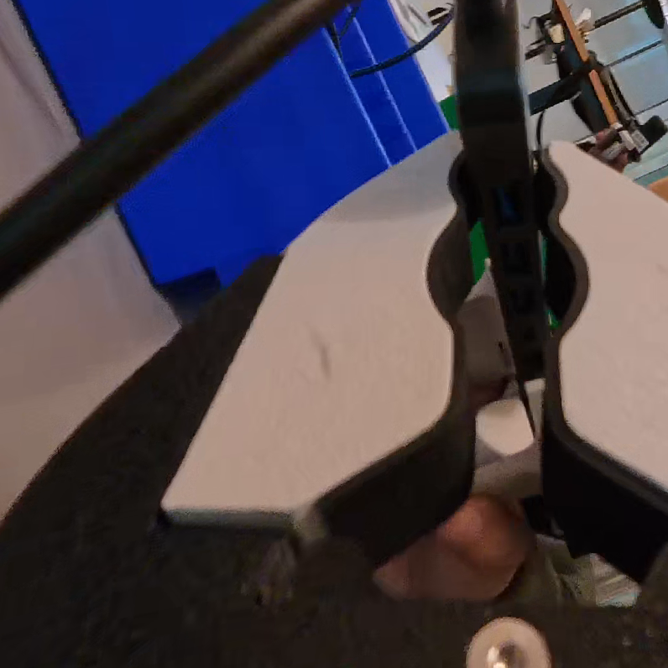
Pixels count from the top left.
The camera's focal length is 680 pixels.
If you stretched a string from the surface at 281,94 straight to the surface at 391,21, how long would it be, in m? 0.213 metres.
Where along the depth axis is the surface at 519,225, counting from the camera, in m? 0.114 metres.
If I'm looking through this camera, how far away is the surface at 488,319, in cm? 24.2 centimetres.
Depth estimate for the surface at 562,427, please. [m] 0.071 metres.
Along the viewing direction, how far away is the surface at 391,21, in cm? 40.6 centimetres.
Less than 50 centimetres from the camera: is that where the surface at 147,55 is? Yes.
